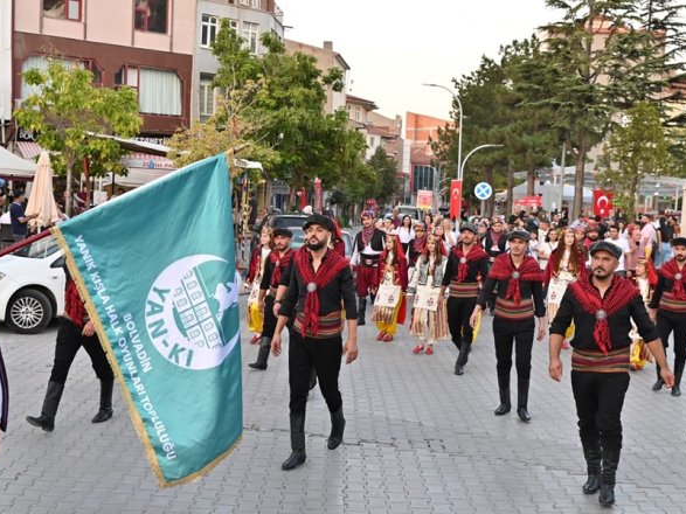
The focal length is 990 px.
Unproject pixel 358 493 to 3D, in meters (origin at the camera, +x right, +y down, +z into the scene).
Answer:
(0.11, 1.66, 6.90)

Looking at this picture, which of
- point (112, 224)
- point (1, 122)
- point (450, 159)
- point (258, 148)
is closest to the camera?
point (112, 224)

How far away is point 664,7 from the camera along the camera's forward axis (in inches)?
1642

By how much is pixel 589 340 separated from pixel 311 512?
231 centimetres

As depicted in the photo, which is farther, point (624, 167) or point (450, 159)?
point (450, 159)

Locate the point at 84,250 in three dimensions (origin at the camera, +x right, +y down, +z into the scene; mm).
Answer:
(-1213, -30, 4603)

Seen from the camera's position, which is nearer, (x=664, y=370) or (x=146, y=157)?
(x=664, y=370)

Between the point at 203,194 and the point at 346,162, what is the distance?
37156 mm

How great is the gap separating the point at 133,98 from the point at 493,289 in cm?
1890

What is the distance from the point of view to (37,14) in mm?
40038

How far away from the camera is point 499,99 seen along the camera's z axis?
58913 mm

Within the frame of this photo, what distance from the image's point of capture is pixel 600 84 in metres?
43.0

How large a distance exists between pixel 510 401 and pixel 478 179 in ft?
218

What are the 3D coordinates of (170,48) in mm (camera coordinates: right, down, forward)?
(-7729, -9321, 43879)

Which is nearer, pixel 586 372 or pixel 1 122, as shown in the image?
pixel 586 372

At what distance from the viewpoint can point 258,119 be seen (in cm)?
3397

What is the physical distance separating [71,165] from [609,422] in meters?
20.7

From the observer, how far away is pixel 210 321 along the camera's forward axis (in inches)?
190

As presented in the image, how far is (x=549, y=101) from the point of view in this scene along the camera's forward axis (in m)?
43.1

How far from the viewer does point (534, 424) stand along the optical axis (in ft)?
30.7

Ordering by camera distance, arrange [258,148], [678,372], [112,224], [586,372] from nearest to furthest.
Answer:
[112,224], [586,372], [678,372], [258,148]

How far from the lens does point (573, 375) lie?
7170 millimetres

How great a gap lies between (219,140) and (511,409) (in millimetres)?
16489
